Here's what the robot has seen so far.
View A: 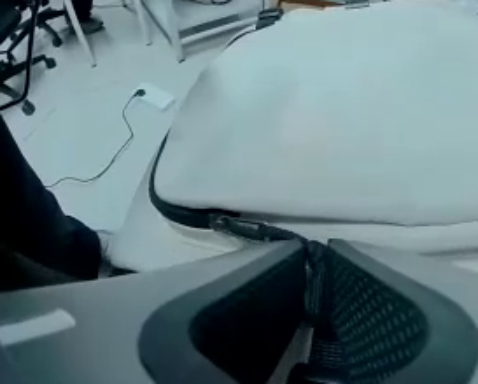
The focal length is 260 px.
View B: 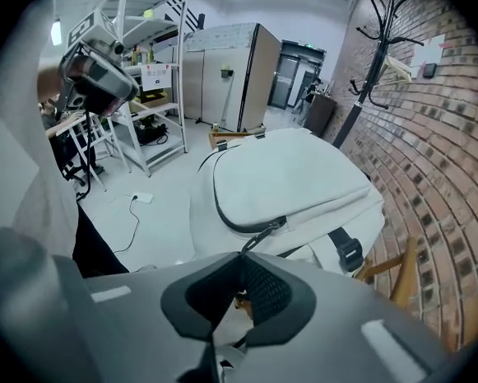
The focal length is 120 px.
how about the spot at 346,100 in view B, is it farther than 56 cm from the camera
Yes.
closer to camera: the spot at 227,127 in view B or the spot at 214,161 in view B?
The spot at 214,161 in view B.
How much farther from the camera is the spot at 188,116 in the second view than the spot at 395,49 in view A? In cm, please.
230.6 cm.
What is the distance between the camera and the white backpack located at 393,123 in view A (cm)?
About 11.4 cm.
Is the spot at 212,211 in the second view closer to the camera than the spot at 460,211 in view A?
No.
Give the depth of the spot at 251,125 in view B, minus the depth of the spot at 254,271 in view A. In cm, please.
222.2 cm.
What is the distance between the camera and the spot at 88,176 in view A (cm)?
About 106.5 cm.
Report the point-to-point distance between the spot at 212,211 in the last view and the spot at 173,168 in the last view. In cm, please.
About 130.6 cm.
